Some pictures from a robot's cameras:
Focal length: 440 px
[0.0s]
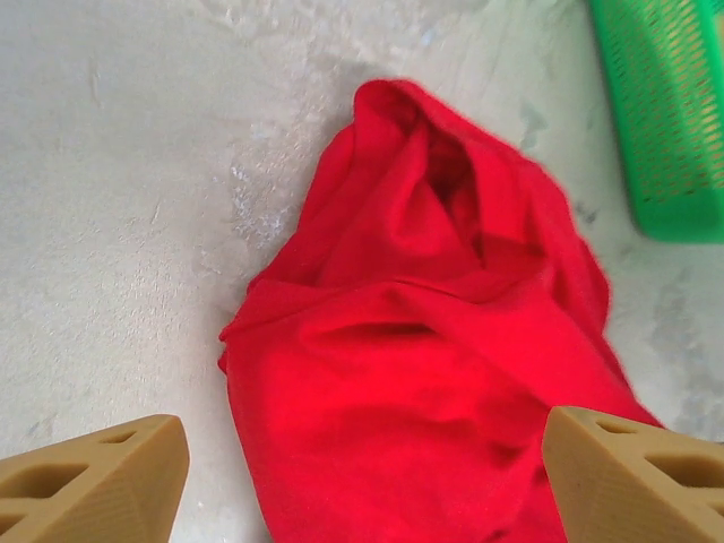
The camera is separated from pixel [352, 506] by 176 mm.
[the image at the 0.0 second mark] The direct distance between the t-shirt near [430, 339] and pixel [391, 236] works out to 54 mm.
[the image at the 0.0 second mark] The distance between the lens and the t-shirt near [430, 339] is 181 mm.
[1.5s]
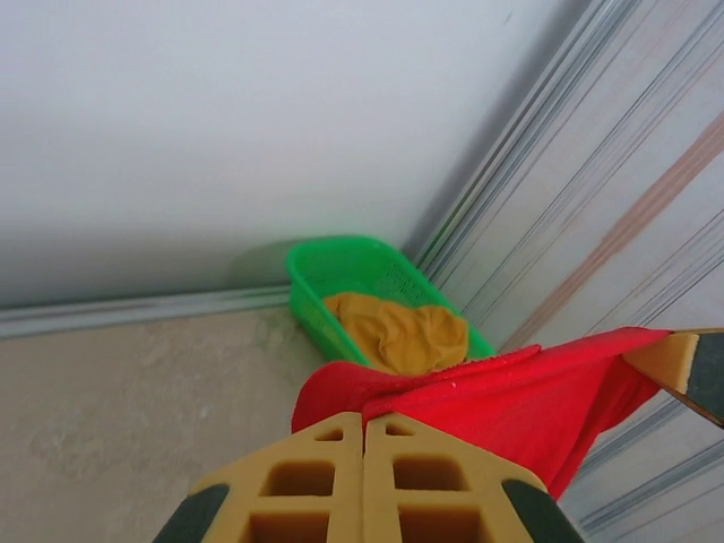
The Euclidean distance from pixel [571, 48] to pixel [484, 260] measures 394 mm.
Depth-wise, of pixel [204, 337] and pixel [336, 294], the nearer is pixel [204, 337].
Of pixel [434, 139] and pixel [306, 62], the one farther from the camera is pixel [434, 139].
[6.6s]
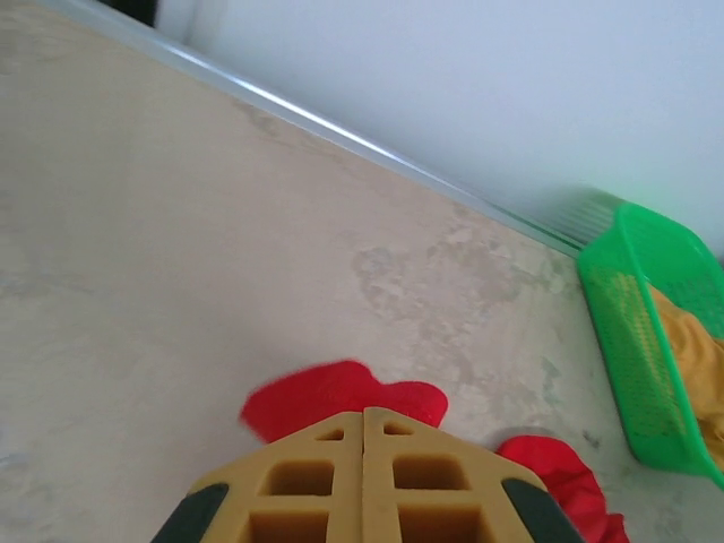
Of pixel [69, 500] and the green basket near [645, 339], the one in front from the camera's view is pixel [69, 500].
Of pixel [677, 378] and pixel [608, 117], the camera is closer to pixel [677, 378].
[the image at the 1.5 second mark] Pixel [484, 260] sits 871 mm from the camera.
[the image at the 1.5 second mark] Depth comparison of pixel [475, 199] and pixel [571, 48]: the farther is pixel [475, 199].
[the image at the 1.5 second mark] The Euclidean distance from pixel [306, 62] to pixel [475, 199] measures 446 mm.
